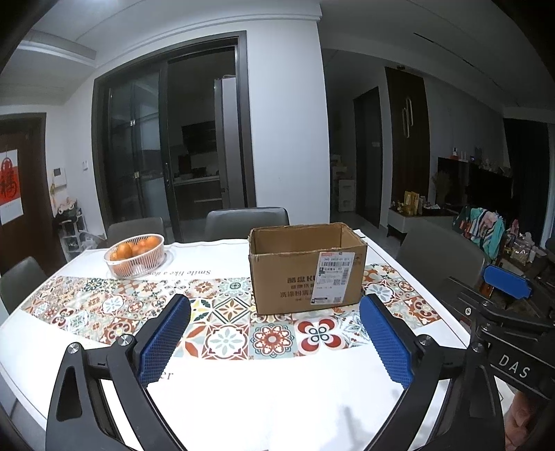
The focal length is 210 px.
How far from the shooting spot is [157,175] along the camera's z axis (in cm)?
163.5

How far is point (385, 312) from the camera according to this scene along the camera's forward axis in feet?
0.294

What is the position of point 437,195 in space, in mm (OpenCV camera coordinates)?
(2201, -553, 2234)

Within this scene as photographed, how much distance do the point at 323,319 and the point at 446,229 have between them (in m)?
0.478

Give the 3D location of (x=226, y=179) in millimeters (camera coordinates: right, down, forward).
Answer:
(-423, -492, 1796)

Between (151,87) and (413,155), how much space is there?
3.066 metres

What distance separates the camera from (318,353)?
1.103ft

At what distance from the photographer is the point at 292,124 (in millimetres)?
1442

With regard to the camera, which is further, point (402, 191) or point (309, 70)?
point (402, 191)

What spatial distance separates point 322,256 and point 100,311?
608mm

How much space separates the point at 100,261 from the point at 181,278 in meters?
0.513

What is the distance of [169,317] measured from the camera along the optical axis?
9.1cm

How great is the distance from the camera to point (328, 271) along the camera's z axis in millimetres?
408

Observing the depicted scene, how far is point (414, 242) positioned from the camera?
628mm

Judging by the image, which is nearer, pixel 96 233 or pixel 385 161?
pixel 96 233

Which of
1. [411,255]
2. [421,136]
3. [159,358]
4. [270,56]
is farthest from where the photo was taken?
[421,136]

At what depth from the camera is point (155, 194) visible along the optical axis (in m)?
1.698
